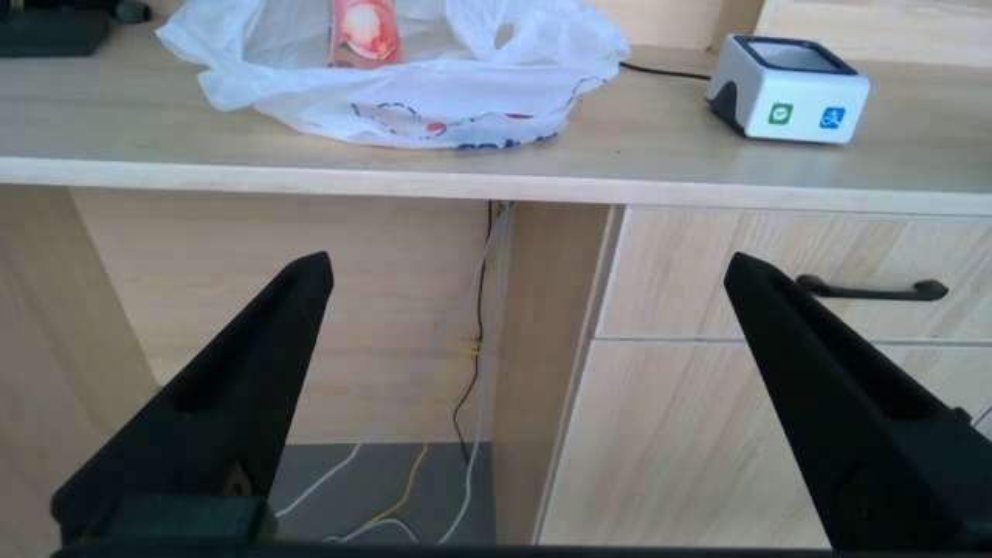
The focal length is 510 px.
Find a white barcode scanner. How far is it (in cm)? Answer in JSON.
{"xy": [786, 93], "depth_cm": 42.6}
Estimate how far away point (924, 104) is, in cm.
55.0
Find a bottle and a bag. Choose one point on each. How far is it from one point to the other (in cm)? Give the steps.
Bottle: pixel (366, 47), depth ~ 43.3 cm
Bag: pixel (352, 103), depth ~ 35.8 cm
Difference in the image plane ~ 7.7 cm
Depth difference = 43.3 - 35.8 = 7.5 cm
Distance = sqrt(difference in the image plane**2 + depth difference**2) = sqrt(7.7**2 + 7.5**2) = 10.7 cm
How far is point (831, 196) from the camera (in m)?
0.39
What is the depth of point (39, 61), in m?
0.51
